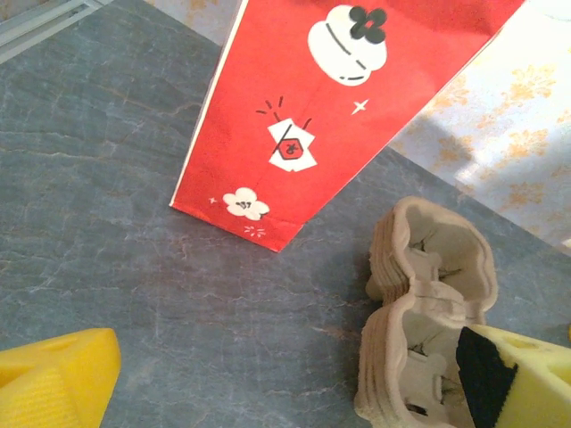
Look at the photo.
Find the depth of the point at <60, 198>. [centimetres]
Looks like 27.6 centimetres.
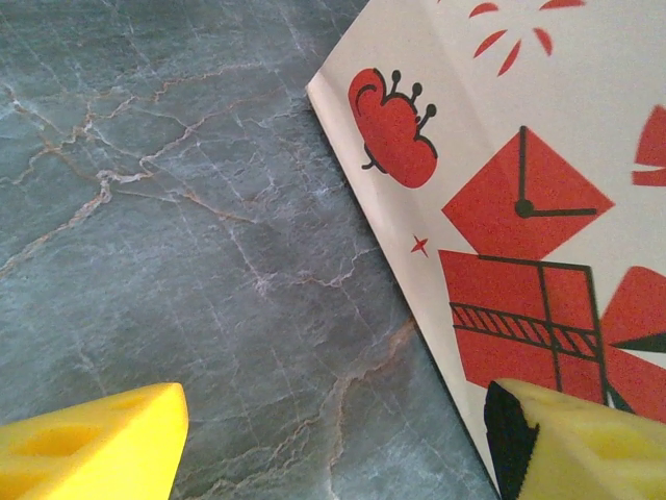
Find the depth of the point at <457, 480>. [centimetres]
Looks like 14.0 centimetres.
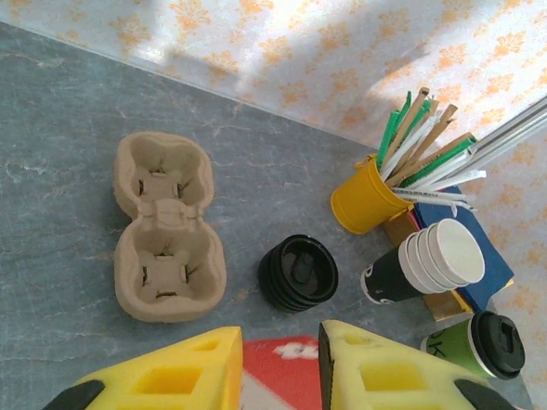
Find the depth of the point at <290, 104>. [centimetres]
Looks like 69.5 centimetres.
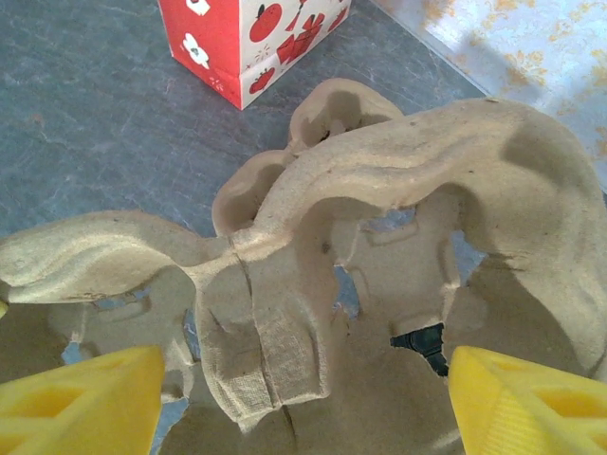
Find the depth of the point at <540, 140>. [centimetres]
Looks like 10.5 centimetres.
